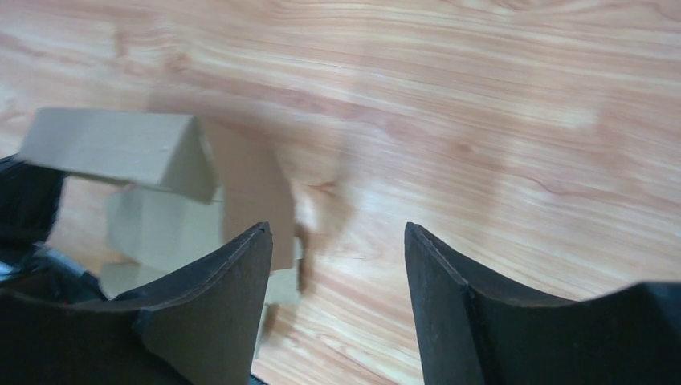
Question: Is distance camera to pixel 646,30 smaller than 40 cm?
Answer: Yes

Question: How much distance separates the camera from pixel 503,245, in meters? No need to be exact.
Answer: I'd say 0.23 m.

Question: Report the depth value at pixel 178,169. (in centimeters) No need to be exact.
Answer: Around 22 cm.

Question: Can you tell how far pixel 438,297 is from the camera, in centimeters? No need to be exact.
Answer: Close to 10 cm.

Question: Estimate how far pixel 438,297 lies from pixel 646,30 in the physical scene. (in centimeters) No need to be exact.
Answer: About 21 cm apart.

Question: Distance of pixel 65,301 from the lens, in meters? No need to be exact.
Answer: Around 0.44 m.

